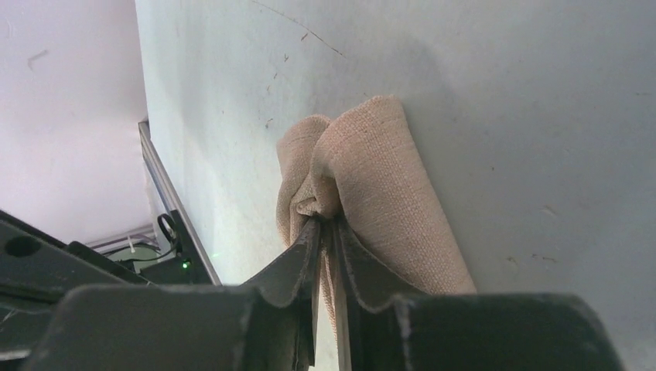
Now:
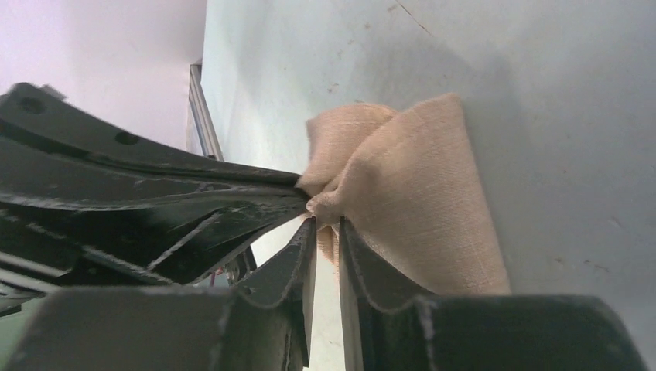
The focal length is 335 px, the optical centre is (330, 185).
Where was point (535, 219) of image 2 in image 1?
[478, 220]
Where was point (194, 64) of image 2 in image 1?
[142, 122]
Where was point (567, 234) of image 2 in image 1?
[510, 231]
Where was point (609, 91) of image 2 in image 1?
[511, 83]
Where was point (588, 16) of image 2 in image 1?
[474, 15]
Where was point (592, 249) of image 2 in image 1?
[535, 241]
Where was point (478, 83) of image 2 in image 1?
[395, 96]
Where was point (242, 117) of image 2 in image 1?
[195, 167]
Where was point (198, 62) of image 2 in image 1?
[145, 119]
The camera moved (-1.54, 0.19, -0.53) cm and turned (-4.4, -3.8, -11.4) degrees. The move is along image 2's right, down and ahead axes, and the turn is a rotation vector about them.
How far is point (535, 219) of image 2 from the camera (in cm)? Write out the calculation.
Match in image 1: (478, 220)
Lens distortion: small
Corrected for the turn = (478, 220) rotated by (4.4, 3.8, 11.4) degrees = (496, 226)
Disparity in x = 496 - 535 = -39 px
Pixels from centre = 496 - 330 = 166 px
Depth = (focal length * move right - pixels from centre * move ahead) / disparity = (335 * (-1.54) - 166 * (-0.53)) / (-39) = (-515.9 - (-87.98)) / (-39) = -427.92 / (-39) = 11.0 cm
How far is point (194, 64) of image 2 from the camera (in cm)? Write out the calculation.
Match in image 1: (142, 122)
Lens distortion: small
Corrected for the turn = (142, 122) rotated by (4.4, 3.8, 11.4) degrees = (185, 64)
Disparity in x = 185 - 194 = -9 px, too small to triangulate
Depth by eye ~ 60.7 cm
